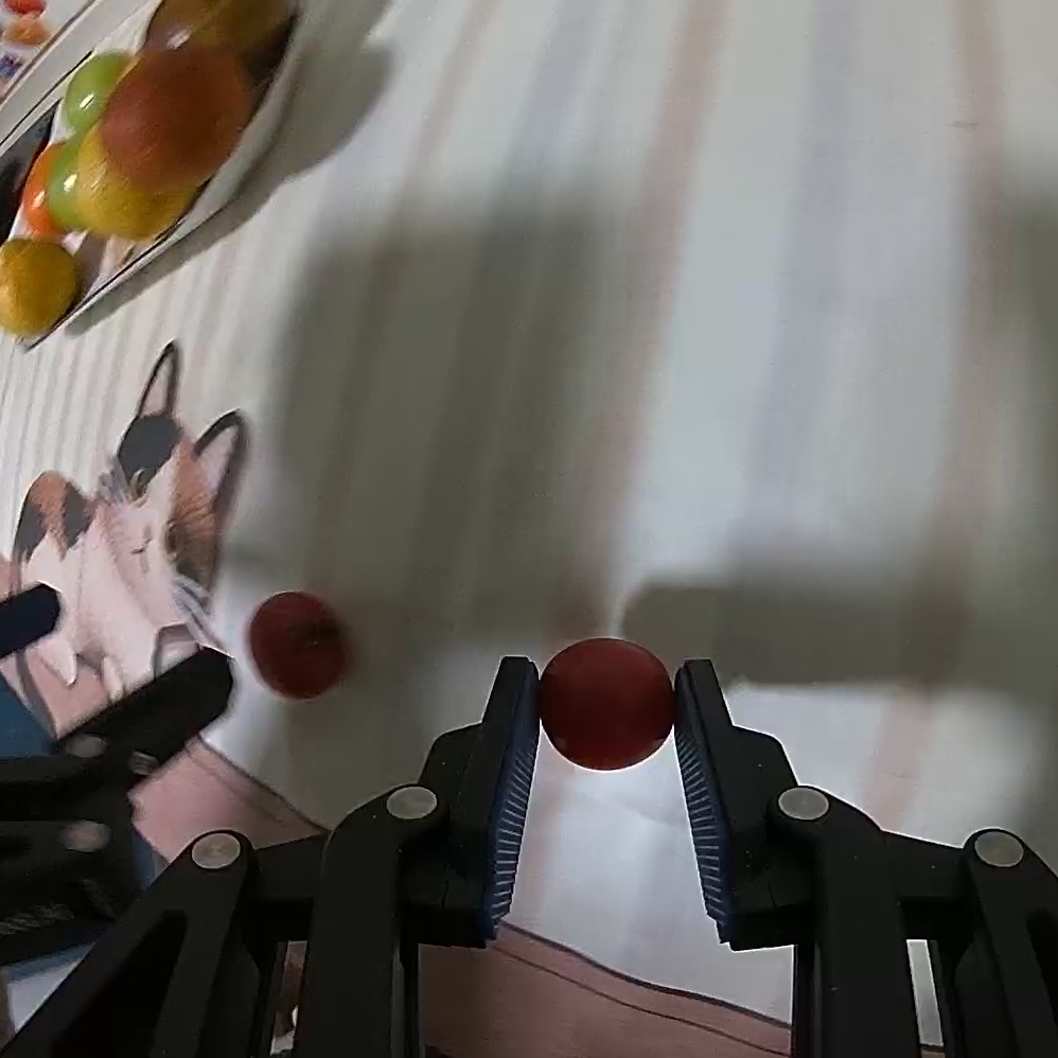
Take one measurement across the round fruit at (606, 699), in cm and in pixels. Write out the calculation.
Physical span ≈ 2.4 cm
Edges: (606, 638), (606, 769)
Span in pixels = 769 − 638 = 131 px
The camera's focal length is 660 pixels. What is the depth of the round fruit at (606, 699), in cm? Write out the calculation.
Distance from the camera = focal length × physical span ÷ span in pixels = 660 × 2.4 ÷ 131 = 12.1 cm
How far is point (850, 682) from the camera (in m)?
0.134
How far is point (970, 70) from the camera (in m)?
0.127
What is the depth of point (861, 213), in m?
0.138
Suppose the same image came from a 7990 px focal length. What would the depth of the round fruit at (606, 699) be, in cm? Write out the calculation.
Distance from the camera = focal length × physical span ÷ span in pixels = 7990 × 2.4 ÷ 131 = 146.4 cm
